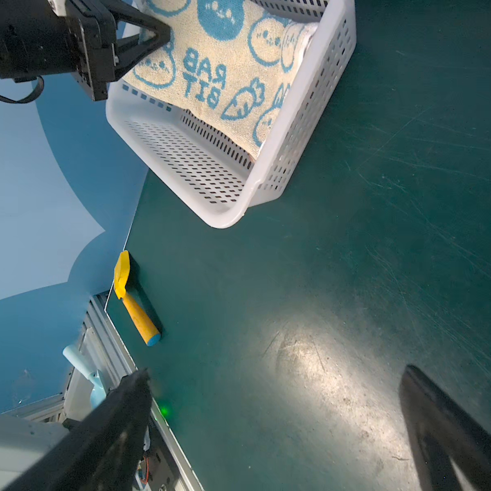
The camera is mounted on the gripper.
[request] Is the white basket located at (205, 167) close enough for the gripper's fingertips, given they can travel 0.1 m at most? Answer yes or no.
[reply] no
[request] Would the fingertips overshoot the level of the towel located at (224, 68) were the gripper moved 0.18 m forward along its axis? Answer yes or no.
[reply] no
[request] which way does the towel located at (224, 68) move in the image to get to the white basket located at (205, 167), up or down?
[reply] down
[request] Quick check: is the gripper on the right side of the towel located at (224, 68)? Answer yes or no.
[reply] yes
